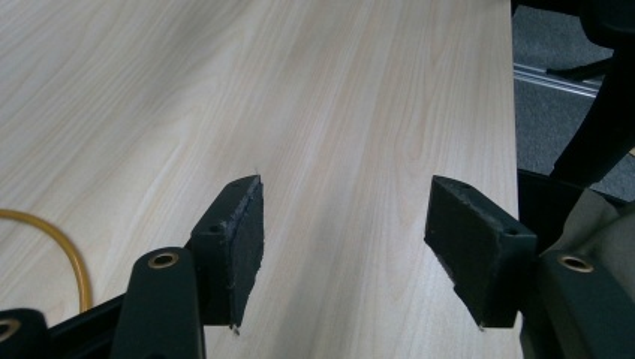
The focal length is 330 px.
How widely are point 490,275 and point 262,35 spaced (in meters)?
0.275

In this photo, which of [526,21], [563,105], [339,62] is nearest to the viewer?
[339,62]

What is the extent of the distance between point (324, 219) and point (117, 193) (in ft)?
0.424

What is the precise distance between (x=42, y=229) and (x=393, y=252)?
7.99 inches

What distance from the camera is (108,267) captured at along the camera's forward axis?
0.177m

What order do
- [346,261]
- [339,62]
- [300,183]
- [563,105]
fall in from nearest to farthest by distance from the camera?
1. [346,261]
2. [300,183]
3. [339,62]
4. [563,105]

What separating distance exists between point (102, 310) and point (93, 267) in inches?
5.55

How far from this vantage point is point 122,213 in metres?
0.194

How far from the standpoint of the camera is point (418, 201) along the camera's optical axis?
20.7 cm

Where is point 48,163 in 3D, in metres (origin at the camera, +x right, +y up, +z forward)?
(-0.174, 0.010, 0.209)

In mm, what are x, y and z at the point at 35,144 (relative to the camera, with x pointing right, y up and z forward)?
(-189, 23, 216)

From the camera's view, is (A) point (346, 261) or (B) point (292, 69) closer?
(A) point (346, 261)

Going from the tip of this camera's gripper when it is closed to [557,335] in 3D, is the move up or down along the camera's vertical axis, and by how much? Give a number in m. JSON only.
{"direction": "down", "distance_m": 0.021}

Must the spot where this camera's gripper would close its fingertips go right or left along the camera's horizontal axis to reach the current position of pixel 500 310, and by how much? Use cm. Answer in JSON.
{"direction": "right", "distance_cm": 3.1}

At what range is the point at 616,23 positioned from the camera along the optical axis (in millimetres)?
299

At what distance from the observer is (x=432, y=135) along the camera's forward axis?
235mm

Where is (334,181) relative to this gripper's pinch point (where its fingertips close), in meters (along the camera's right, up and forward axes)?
(0.001, 0.005, 0.099)

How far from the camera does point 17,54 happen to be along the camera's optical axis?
26.0 centimetres

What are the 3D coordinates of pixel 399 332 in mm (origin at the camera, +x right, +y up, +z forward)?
(43, -79, 166)

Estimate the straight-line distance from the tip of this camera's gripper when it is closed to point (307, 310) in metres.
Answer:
0.086

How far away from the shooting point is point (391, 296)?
175mm

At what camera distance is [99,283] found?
0.566 feet

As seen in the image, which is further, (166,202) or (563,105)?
(563,105)

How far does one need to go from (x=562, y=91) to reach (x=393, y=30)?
52.73 inches

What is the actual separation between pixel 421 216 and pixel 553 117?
131.3cm

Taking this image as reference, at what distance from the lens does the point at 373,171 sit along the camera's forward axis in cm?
21.7

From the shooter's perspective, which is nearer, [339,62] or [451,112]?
[451,112]
